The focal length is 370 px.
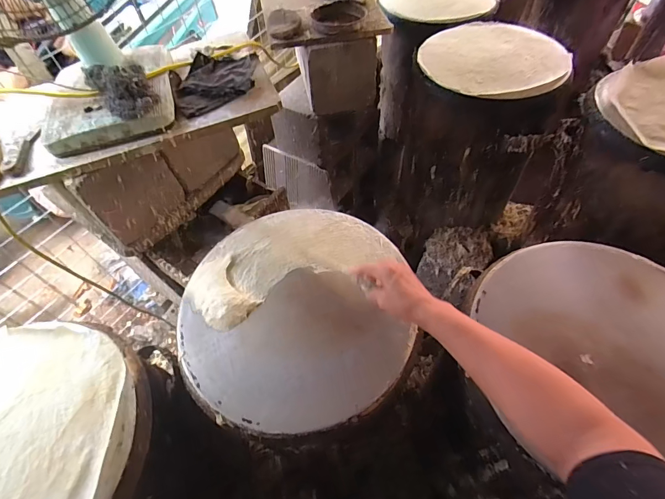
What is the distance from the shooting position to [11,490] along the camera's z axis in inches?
18.16

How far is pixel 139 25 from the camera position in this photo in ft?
6.592

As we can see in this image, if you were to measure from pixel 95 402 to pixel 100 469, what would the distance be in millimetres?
91

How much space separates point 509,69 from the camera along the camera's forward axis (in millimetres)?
906

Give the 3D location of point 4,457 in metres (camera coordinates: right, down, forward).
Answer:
(-0.425, 0.270, 0.482)

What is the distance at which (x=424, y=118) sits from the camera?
3.370 ft

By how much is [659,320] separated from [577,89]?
1420mm

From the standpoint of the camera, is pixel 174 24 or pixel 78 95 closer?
pixel 78 95

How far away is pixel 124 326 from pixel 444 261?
138.5 centimetres

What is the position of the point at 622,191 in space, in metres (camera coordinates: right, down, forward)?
(0.614, -0.123, 0.786)

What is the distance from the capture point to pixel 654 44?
156.4 cm

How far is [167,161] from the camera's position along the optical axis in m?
0.808

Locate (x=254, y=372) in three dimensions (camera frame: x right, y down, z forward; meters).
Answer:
(-0.113, 0.178, 0.537)

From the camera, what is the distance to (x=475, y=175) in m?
1.041

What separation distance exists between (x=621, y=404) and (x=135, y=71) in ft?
3.034

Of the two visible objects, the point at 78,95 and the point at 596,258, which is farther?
the point at 78,95

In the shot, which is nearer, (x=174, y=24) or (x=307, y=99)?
(x=307, y=99)

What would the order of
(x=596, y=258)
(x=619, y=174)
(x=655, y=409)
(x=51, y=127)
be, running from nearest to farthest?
(x=655, y=409), (x=596, y=258), (x=51, y=127), (x=619, y=174)

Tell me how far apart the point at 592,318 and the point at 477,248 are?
0.643 metres

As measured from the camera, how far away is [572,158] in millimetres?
888

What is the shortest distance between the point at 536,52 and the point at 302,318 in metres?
0.886

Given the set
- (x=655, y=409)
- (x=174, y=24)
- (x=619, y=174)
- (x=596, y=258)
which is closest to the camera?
(x=655, y=409)

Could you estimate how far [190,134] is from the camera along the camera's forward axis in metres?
0.700
